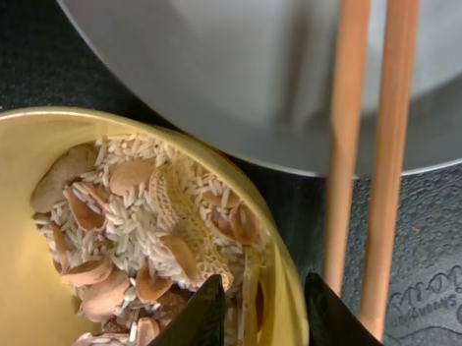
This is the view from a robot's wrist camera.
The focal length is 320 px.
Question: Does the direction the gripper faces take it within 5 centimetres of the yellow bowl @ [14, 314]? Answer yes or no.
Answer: no

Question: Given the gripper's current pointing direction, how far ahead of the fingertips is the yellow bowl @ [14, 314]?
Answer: 0.4 inches

